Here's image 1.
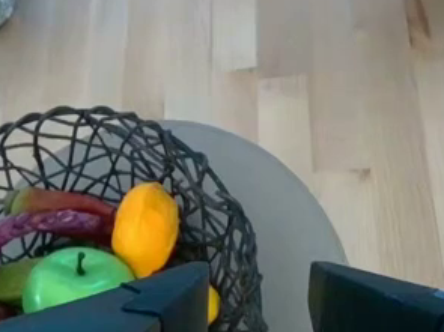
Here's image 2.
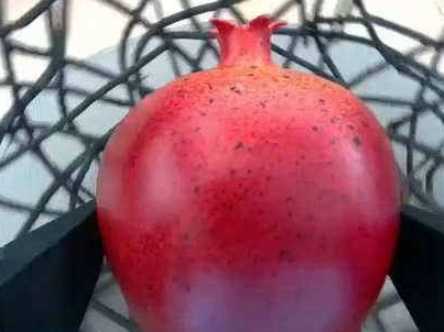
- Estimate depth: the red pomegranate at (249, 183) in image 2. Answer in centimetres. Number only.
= 6.9
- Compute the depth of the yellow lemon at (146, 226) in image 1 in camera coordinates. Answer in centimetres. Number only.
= 35.8
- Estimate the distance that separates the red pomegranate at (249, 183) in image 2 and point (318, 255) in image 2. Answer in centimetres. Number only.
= 2.0
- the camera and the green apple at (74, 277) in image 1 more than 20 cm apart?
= Yep
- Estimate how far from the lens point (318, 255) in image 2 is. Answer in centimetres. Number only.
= 7.2
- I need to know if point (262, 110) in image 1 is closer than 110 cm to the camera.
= Yep
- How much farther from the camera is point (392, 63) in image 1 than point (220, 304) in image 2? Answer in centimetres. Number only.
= 36.9
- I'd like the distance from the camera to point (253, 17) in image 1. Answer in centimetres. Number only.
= 50.1
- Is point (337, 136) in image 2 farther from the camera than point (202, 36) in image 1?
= Nope
